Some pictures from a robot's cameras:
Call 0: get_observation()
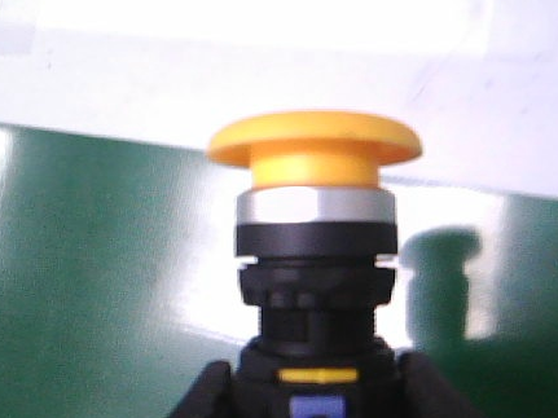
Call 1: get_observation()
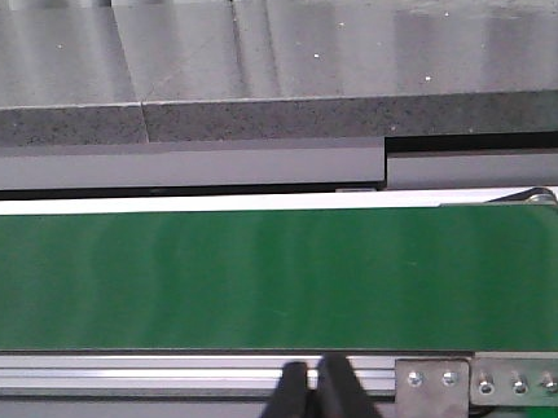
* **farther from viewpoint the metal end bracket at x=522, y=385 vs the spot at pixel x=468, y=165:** the spot at pixel x=468, y=165
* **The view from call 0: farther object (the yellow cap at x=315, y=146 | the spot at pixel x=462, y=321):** the spot at pixel x=462, y=321
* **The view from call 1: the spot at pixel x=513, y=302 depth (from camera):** 0.315 meters
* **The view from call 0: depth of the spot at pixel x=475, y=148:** 0.263 meters
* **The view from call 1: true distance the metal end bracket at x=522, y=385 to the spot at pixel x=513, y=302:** 0.051 meters
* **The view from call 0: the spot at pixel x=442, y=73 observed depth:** 0.281 meters
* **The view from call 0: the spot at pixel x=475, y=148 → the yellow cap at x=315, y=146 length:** 0.178 meters
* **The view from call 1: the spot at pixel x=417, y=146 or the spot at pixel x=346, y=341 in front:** the spot at pixel x=346, y=341
